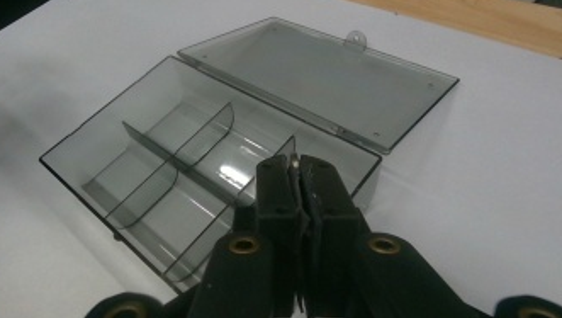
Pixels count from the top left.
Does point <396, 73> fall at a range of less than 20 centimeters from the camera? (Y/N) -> N.
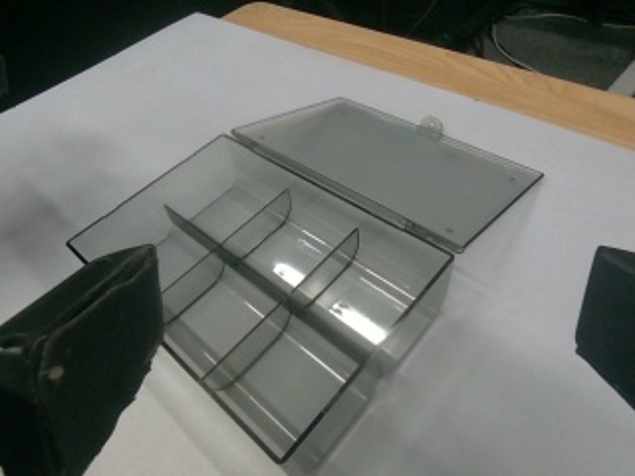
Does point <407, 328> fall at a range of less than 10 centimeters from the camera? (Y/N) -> N.
